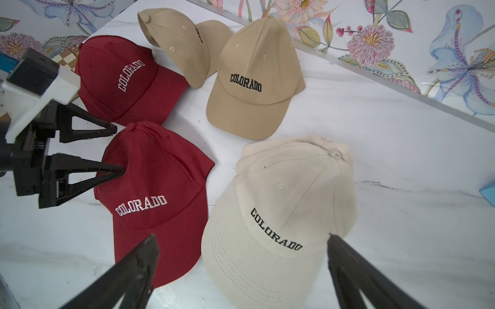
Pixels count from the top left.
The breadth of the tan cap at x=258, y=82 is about 19.1 centimetres.
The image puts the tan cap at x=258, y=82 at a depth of 33.9 centimetres.
